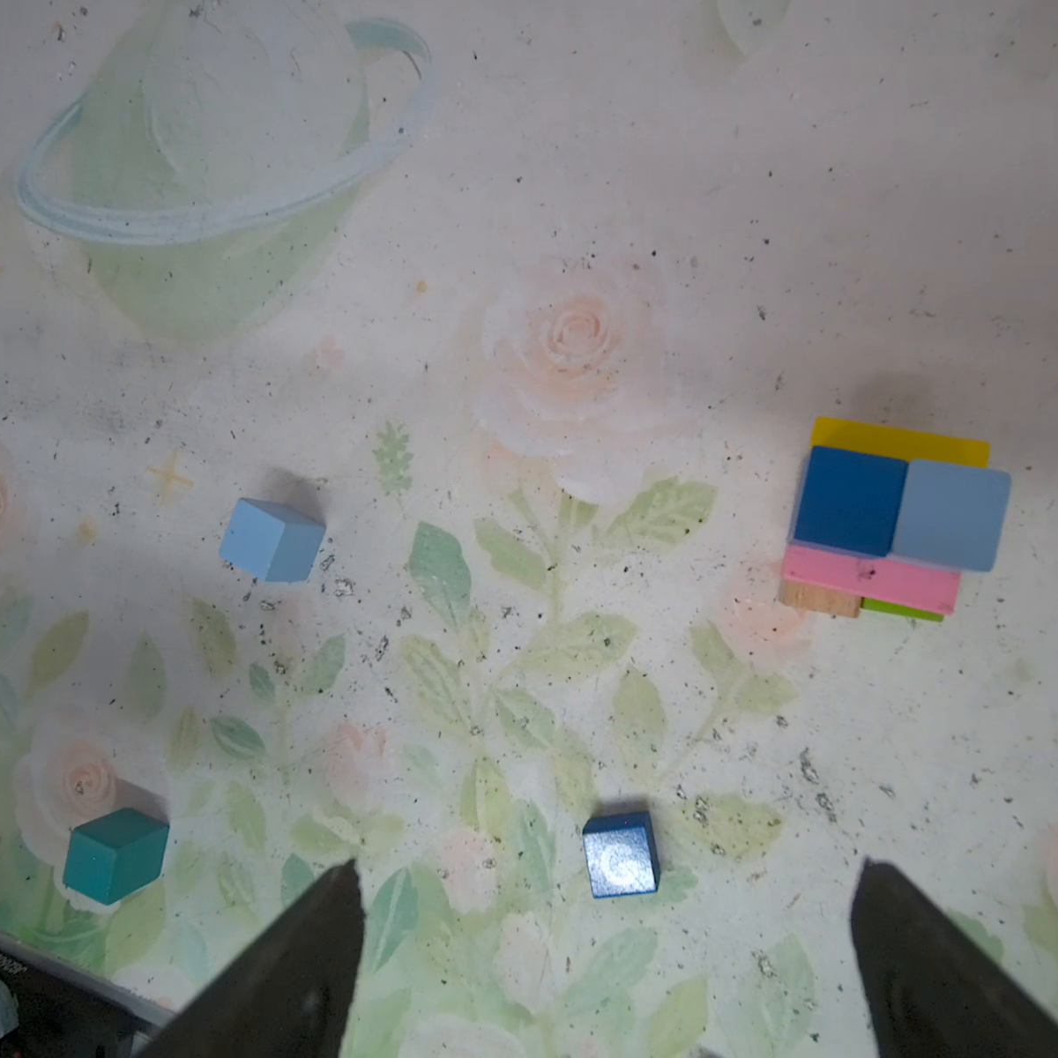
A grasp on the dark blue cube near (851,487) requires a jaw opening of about 1 inch.
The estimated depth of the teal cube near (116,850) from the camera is 12 inches.
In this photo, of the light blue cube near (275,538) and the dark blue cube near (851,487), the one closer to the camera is the dark blue cube.
